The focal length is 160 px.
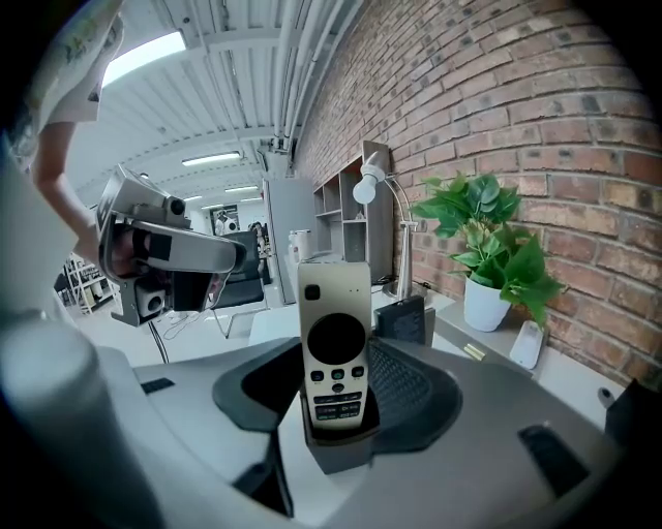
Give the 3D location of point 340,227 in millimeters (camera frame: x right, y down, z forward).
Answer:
(41, -284, 1226)

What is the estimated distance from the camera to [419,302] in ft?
0.423

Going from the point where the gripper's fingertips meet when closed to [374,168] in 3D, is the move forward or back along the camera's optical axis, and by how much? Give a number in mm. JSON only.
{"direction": "forward", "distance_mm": 188}

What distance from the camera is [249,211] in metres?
3.884

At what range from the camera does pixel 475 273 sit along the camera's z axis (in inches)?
8.67

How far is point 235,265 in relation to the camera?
4.33 inches

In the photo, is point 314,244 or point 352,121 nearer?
point 352,121

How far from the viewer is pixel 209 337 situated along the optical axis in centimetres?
132.2

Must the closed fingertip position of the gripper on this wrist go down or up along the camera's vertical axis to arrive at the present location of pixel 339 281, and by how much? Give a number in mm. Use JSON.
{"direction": "up", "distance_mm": 42}

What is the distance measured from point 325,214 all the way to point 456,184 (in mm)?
915

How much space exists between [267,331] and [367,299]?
0.377m

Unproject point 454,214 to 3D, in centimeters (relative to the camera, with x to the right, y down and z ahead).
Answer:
(22.6, -9.4, 25.1)

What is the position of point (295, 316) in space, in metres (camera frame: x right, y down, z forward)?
(-0.117, 0.155, 0.439)

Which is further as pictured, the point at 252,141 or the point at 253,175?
the point at 253,175

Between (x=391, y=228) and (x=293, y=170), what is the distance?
11.696 ft

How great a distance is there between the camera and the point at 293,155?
3.092 m

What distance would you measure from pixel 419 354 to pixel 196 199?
5.294 meters

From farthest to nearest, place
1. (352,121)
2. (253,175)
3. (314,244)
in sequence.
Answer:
(253,175) → (314,244) → (352,121)

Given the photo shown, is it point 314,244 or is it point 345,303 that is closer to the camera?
point 345,303

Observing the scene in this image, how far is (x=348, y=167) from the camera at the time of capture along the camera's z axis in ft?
2.312

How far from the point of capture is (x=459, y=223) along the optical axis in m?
0.266

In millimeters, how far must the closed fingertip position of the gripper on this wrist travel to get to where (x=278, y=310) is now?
415

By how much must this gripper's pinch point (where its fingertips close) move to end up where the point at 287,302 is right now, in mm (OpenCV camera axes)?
(-591, 424, 1758)

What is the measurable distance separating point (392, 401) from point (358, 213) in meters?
0.858

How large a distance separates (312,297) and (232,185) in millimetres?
4888

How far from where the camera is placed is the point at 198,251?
0.306 feet

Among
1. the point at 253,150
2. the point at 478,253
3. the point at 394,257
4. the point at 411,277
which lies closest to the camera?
the point at 478,253
